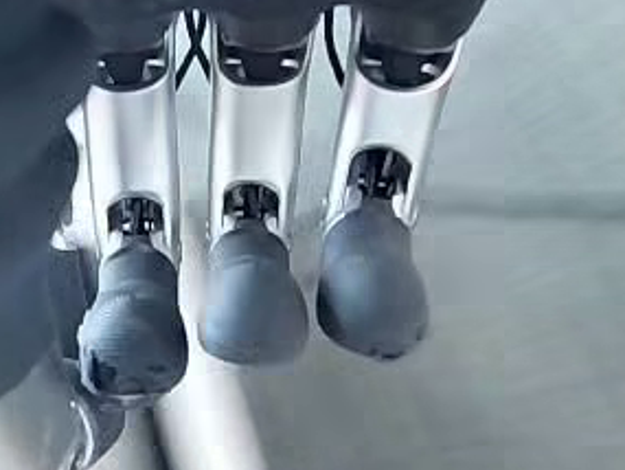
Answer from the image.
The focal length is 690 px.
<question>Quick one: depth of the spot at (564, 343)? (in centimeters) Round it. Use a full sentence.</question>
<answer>The distance between the lens and the spot at (564, 343) is 61 cm.</answer>
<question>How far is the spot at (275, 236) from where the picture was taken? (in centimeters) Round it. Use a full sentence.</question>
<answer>From the lens, the spot at (275, 236) is about 13 cm away.</answer>
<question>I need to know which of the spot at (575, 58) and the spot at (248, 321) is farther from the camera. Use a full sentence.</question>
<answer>Between the spot at (575, 58) and the spot at (248, 321), the object deeper in the scene is the spot at (575, 58).</answer>
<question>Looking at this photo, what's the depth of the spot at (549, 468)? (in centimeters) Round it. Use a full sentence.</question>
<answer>The z-distance from the camera to the spot at (549, 468) is 59 cm.</answer>
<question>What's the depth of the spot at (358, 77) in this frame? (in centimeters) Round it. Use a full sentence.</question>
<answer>In this image, the depth of the spot at (358, 77) is roughly 13 cm.</answer>
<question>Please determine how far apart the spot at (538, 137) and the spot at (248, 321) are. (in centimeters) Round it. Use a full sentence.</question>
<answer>The direct distance between the spot at (538, 137) and the spot at (248, 321) works out to 59 cm.</answer>
